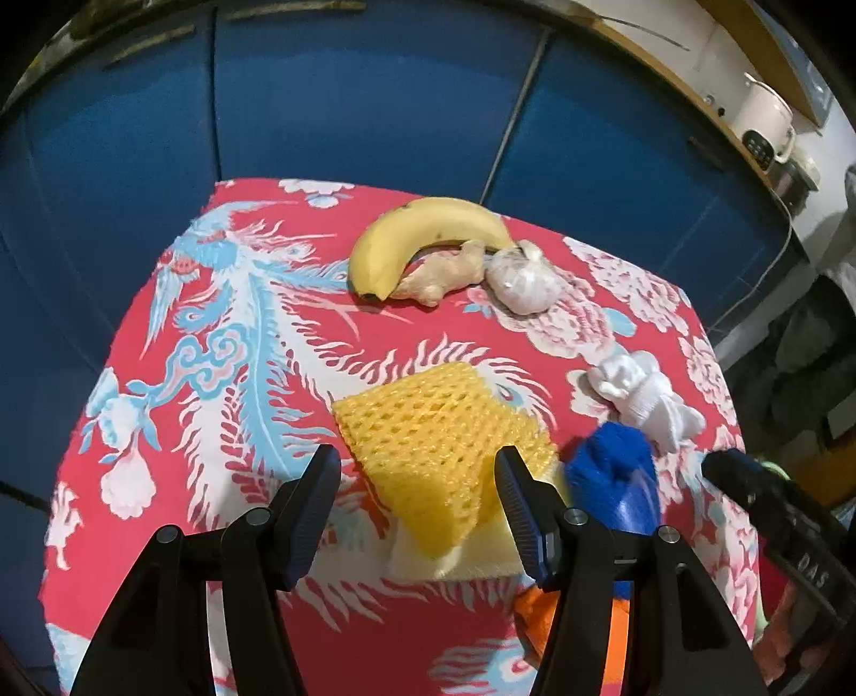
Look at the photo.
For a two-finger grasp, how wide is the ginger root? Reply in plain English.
It measures about 0.028 m.
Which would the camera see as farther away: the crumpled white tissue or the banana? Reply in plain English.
the banana
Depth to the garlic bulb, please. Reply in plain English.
Looks like 0.204 m.
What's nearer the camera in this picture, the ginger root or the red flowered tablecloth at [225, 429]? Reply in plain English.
Going with the red flowered tablecloth.
